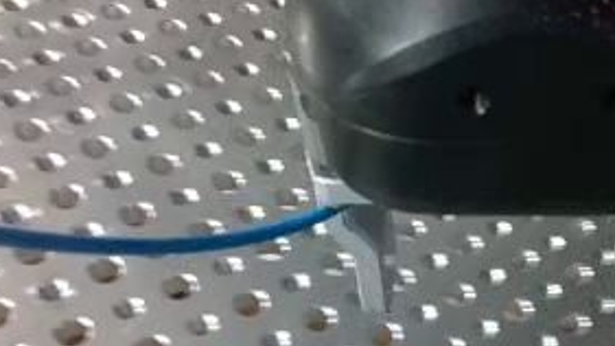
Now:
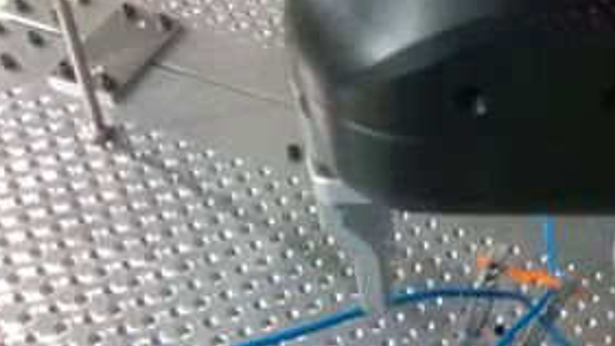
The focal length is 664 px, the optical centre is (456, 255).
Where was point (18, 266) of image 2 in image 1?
out of view
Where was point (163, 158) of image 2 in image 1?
out of view
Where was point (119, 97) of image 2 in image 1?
out of view
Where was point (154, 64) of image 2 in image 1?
out of view
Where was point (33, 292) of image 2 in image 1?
out of view
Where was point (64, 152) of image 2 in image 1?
out of view
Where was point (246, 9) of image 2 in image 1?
out of view
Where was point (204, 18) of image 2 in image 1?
out of view
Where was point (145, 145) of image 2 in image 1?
out of view
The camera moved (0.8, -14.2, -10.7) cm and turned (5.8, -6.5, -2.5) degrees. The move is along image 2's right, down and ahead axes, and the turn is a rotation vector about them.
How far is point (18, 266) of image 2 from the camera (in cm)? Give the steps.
In image 1: out of view, so can't triangulate
Depth ≈ 38.4 cm
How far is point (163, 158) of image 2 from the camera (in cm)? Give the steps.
In image 1: out of view, so can't triangulate
Depth ≈ 44.8 cm
